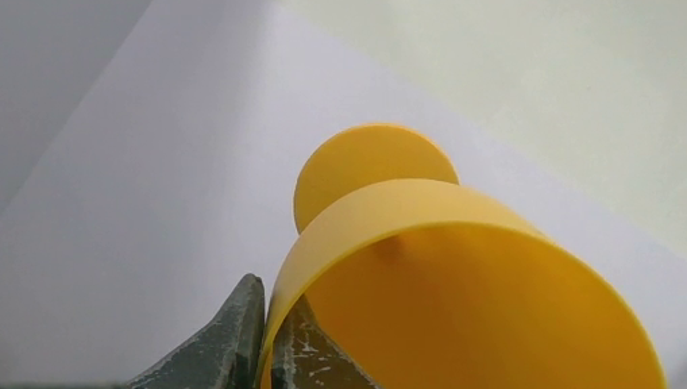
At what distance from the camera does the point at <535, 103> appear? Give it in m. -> around 0.931 metres
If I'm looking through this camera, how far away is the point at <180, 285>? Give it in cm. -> around 81.3 centimetres
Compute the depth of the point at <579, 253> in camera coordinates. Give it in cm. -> around 85.8 centimetres
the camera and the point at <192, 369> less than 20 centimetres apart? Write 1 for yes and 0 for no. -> 1
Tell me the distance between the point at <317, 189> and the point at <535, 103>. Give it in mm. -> around 759 millimetres
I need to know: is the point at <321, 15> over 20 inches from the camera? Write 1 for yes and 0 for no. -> 1
